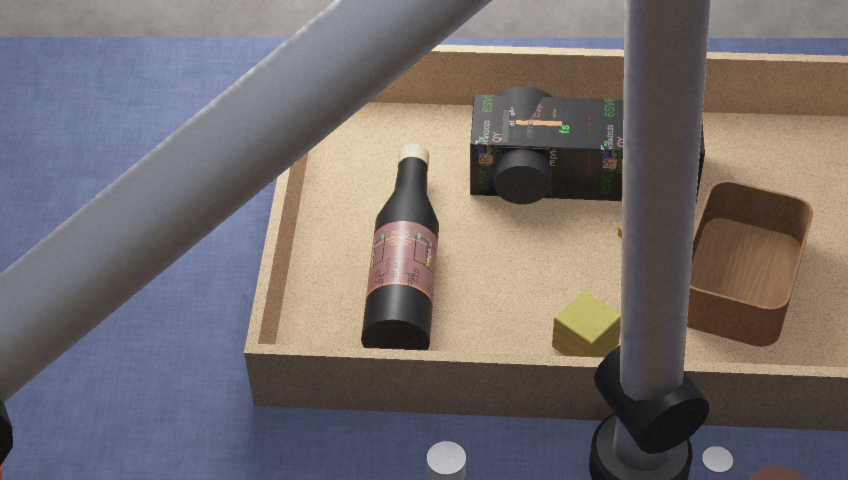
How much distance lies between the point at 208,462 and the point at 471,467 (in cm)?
22.1

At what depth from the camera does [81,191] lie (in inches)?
55.37

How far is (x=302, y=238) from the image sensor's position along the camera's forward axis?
1.35m

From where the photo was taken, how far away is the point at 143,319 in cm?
129.4

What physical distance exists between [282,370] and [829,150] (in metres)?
0.61

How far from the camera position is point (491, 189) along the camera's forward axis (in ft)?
4.52

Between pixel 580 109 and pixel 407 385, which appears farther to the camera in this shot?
pixel 580 109

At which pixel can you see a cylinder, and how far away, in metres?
(446,462), 1.158 metres

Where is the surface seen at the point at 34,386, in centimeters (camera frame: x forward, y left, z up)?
(124.6, 34.3, -12.9)

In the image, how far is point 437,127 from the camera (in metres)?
1.45

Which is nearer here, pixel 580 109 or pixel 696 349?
pixel 696 349

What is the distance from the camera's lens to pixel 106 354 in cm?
126.8

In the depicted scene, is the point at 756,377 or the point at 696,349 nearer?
the point at 756,377

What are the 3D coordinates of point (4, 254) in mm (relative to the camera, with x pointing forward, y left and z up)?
(1352, 401, -14)

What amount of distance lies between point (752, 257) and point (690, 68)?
1.809 feet

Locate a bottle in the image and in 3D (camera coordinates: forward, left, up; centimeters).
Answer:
(403, 261), at (125.2, 1.8, -1.9)

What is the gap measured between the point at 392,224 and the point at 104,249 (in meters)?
0.65

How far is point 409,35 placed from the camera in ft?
2.17

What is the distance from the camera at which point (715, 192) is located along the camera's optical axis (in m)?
1.33
